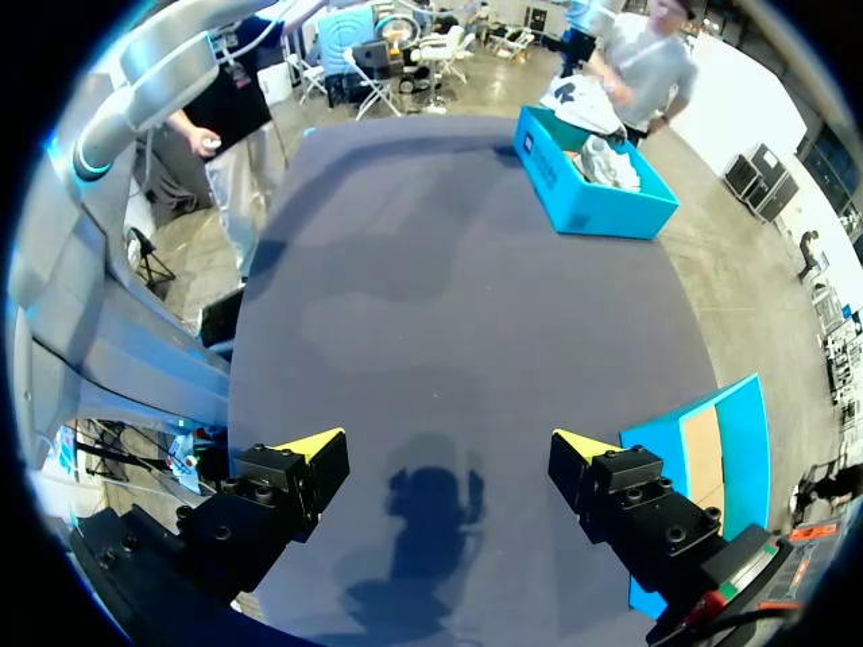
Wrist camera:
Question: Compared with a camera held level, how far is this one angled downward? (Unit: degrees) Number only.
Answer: 65

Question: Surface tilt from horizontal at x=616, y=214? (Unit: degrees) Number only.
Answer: 89

